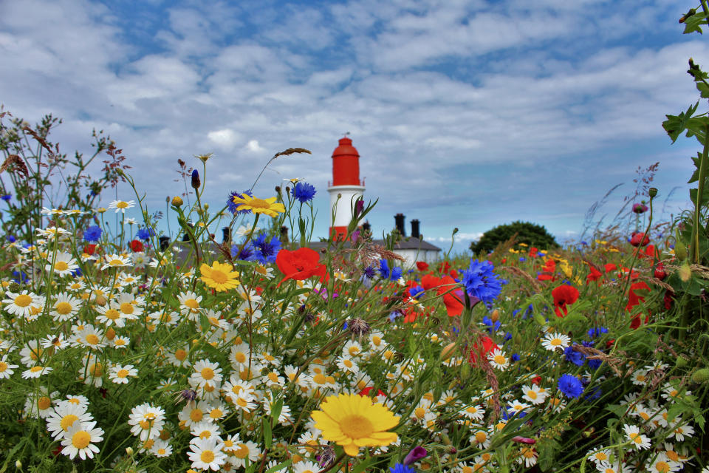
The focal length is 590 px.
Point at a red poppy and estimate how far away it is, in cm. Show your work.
Location: (299, 264)
Opposite edges: (275, 262), (324, 266)
Apparent size = √((324 − 275)² + (266 − 262)²) = 49 px
Physical size ≈ 6.5 cm
Distance from the camera = focal length × physical size ÷ apparent size = 590 × 6.5 ÷ 49 = 78.3 cm
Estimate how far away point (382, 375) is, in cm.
87.3
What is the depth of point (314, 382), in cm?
79.3
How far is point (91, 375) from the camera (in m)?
0.774
